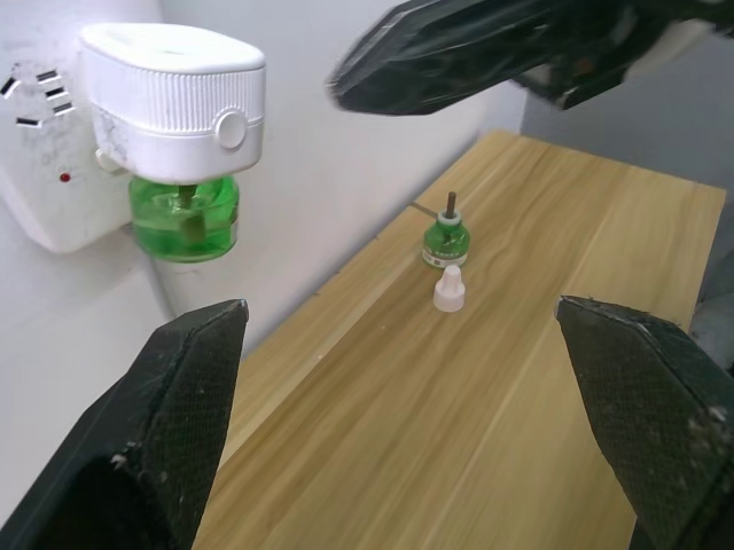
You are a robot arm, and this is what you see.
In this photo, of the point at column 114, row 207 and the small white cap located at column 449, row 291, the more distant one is the small white cap located at column 449, row 291.
